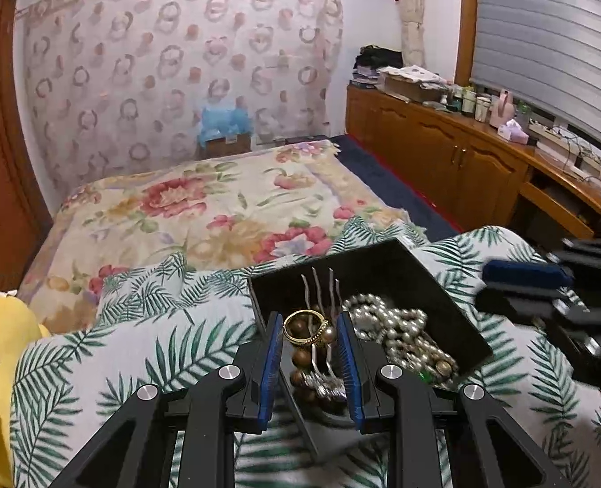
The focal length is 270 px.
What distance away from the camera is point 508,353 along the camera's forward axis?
0.184 meters

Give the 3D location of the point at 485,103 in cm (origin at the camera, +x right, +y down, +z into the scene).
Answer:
(105.3, -82.2, 115.8)

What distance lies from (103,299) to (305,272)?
60.3 cm

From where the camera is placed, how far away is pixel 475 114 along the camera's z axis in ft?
4.190

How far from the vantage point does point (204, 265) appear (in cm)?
65.1

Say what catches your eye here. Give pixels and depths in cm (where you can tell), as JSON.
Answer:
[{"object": "silver hair comb", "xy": [317, 289], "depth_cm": 20.8}, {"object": "gold ring", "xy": [305, 328]}, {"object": "palm-leaf cloth", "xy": [133, 350], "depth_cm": 19.1}]

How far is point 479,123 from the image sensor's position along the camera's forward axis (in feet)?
3.877

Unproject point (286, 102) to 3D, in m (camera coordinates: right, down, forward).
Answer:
(-0.107, -1.028, 1.803)

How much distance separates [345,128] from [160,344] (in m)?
2.243

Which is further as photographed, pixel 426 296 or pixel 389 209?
pixel 389 209

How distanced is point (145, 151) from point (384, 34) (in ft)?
6.624

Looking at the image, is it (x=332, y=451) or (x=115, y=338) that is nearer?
(x=332, y=451)

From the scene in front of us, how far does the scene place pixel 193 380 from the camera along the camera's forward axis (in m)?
0.178

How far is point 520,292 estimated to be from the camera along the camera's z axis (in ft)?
0.327

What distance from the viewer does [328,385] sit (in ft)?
0.500

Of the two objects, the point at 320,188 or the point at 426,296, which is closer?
the point at 426,296

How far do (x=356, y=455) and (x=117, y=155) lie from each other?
2.048 meters

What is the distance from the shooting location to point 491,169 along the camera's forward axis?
1.036 meters
